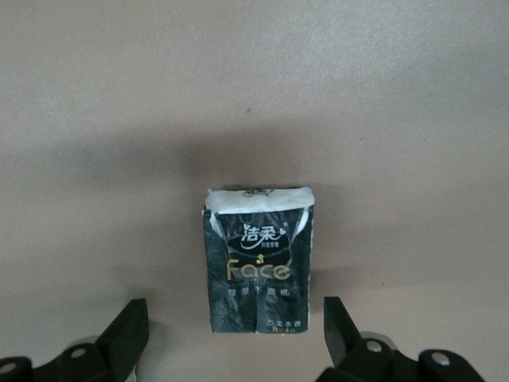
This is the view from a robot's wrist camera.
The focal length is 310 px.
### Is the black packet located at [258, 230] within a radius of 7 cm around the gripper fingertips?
yes

